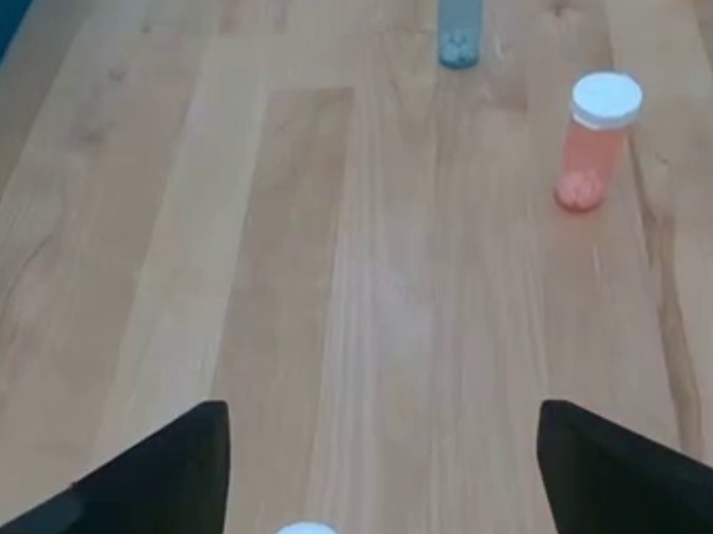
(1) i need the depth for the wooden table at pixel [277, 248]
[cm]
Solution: 32.8 centimetres
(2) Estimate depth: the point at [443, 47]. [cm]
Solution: 38.2 centimetres
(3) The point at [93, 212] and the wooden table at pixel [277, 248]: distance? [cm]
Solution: 10.5 centimetres
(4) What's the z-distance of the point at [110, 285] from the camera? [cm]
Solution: 32.4 centimetres
